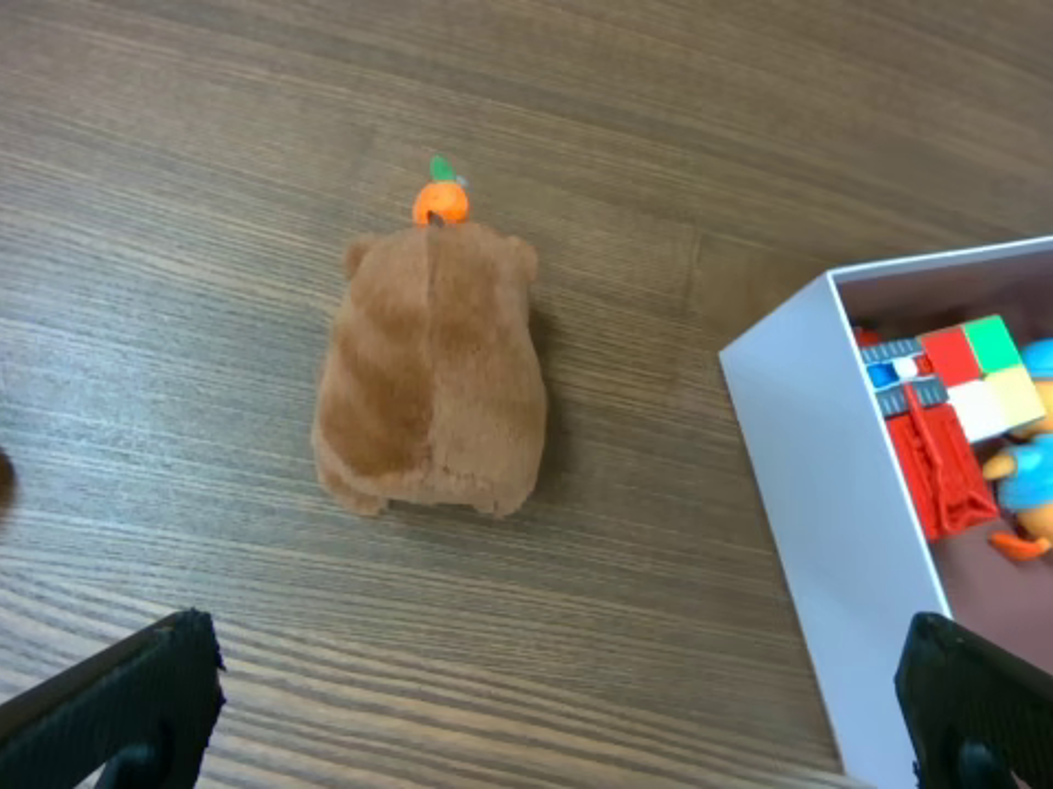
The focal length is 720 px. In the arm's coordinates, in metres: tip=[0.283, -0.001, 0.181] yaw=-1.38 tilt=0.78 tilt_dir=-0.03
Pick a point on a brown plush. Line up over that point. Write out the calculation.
Brown plush: at (433, 397)
Spot straight below the gripper: (451, 627)
Error right in the picture: about -0.016 m
Error up in the picture: about 0.067 m
Picture right, in the arm's axes = (cos(yaw), sin(yaw)) = (cos(-1.38), sin(-1.38)) = (0.190, -0.982)
Picture up, in the arm's axes = (-sin(yaw), cos(yaw)) = (0.982, 0.190)
Move = error right * picture right + error up * picture up = -0.016 * (0.190, -0.982) + 0.067 * (0.982, 0.190) = (0.063, 0.028) m
Goal = tip + move = (0.283, -0.001) + (0.063, 0.028) = (0.346, 0.027) m
Length of the move = sqrt(0.063^2 + 0.028^2) = 0.069 m
Already lined up (within 0.02 m)? 0.069 >= 0.02, so no
